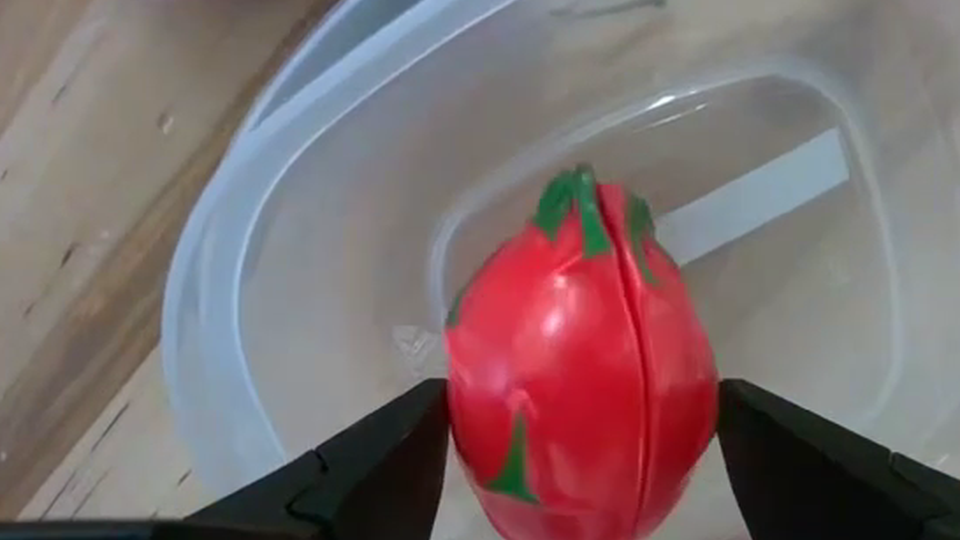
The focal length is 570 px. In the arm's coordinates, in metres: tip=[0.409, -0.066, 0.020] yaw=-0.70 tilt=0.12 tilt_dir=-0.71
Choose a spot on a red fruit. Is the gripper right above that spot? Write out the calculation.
Red fruit: at (584, 377)
Going straight down, the gripper lands at: (596, 408)
Offset right in the picture ≈ -0.006 m
Offset up in the picture ≈ 0.016 m
Picture right, in the arm's axes = (cos(yaw), sin(yaw)) = (cos(-0.70), sin(-0.70)) = (0.765, -0.644)
Picture up, in the arm's axes = (-sin(yaw), cos(yaw)) = (0.644, 0.765)
Move = offset right × picture right + offset up × picture up = -0.006 × (0.765, -0.644) + 0.016 × (0.644, 0.765) = (0.006, 0.016) m
New position = tip + move = (0.409, -0.066) + (0.006, 0.016) = (0.415, -0.050) m
Length of the move = √(0.006² + 0.016²) = 0.017 m
Lined up (within 0.02 m)? 0.017 < 0.02, so yes
